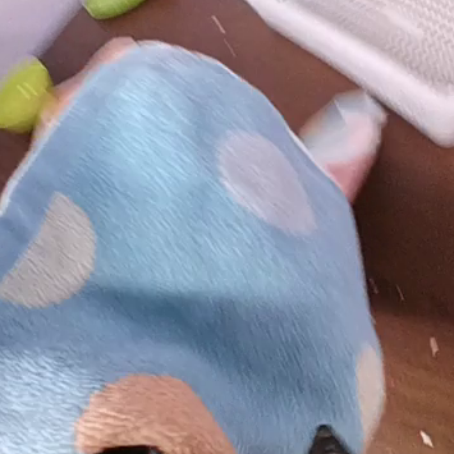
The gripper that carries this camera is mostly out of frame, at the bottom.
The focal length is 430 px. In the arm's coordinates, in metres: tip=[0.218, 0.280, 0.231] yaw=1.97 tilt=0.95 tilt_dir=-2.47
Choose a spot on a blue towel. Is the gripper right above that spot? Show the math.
Blue towel: at (156, 290)
Spot straight below the gripper: (225, 447)
Gap right in the picture ≈ -0.014 m
Gap up in the picture ≈ 0.039 m
Picture right, in the arm's axes = (cos(yaw), sin(yaw)) = (cos(1.97), sin(1.97)) = (-0.389, 0.921)
Picture up, in the arm's axes = (-sin(yaw), cos(yaw)) = (-0.921, -0.389)
Move = gap right × picture right + gap up × picture up = -0.014 × (-0.389, 0.921) + 0.039 × (-0.921, -0.389) = (-0.030, -0.028) m
Goal = tip + move = (0.218, 0.280) + (-0.030, -0.028) = (0.188, 0.252) m
Length of the move = √((-0.030)² + (-0.028)²) = 0.041 m
Lined up (within 0.02 m)? 0.041 ≥ 0.02, so no
